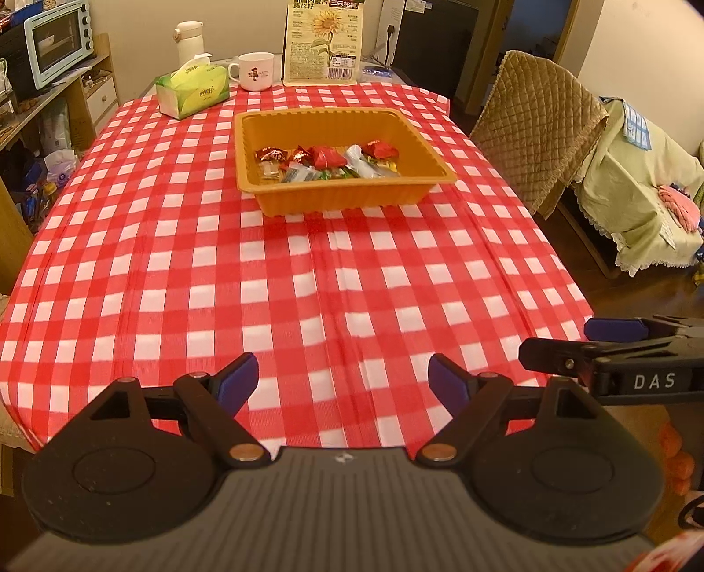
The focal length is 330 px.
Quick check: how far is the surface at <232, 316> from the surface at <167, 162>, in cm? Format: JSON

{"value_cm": 32.4}

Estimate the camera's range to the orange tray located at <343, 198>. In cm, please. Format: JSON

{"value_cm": 40.1}

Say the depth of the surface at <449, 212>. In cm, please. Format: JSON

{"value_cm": 45.5}

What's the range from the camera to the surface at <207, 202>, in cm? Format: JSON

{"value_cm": 41.2}

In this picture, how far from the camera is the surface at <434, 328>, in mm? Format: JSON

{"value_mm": 333}

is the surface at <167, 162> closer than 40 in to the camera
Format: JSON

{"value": true}

